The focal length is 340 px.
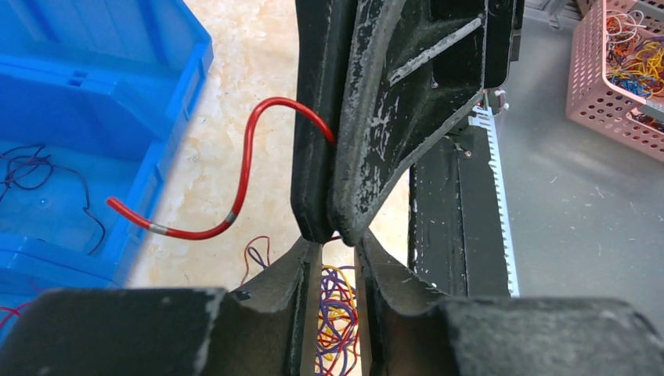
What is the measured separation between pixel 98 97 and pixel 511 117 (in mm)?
543

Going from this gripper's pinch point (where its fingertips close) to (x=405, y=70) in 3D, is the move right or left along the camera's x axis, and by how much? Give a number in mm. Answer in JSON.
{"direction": "right", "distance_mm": 17}

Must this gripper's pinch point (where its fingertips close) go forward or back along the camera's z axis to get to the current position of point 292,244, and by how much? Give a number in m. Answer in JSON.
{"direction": "forward", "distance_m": 0.223}

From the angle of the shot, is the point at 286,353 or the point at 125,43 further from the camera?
the point at 125,43

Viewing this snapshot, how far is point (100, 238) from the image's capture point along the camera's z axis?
1.092ft

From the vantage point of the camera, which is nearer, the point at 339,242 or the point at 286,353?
the point at 286,353

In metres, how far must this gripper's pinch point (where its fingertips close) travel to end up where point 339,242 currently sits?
0.238

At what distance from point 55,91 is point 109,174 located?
103mm

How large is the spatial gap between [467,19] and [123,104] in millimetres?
304

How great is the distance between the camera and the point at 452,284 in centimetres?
38.2

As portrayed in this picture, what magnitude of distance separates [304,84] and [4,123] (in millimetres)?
423

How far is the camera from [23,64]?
0.285m

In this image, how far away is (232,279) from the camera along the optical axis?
1.125 ft

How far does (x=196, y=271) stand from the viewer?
0.340 metres

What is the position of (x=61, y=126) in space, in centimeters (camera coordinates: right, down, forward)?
(-27.5, -6.1, 33.3)

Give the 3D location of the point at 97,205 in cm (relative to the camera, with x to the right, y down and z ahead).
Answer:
(-25.0, 1.8, 34.8)

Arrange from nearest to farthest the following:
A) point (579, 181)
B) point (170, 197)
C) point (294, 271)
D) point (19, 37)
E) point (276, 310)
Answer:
point (276, 310)
point (294, 271)
point (170, 197)
point (19, 37)
point (579, 181)

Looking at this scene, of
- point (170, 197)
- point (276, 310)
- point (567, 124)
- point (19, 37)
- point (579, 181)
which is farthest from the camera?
point (567, 124)

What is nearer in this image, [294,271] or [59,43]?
[294,271]

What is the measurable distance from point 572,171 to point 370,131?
1.802ft

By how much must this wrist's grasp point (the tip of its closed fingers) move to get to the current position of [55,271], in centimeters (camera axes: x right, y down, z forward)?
(-20.0, 4.0, 8.7)

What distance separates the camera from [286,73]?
0.491 m

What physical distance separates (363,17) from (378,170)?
1.30 inches

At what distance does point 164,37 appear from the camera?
0.410 meters

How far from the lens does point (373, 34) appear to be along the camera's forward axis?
0.069 meters

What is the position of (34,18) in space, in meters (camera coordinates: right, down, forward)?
(-0.364, -0.204, 0.404)

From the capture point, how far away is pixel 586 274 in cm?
41.9
